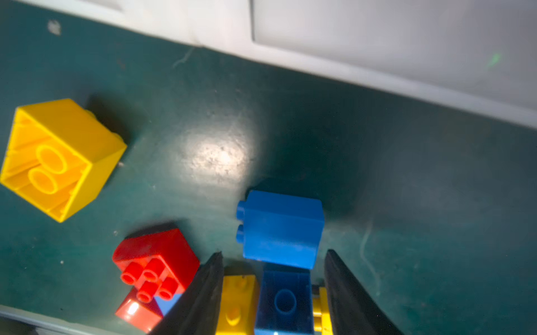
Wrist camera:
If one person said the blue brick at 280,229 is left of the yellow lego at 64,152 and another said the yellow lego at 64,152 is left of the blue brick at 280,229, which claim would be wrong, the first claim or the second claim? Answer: the first claim
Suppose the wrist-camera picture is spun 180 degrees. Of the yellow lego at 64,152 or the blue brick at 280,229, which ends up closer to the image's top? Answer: the blue brick
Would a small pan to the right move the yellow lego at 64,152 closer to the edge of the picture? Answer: yes
